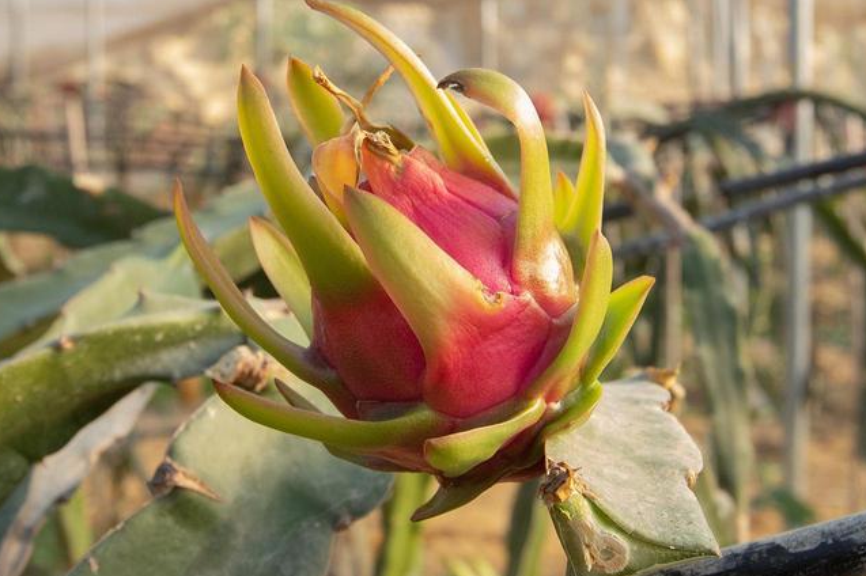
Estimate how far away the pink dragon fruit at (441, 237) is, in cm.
27.4
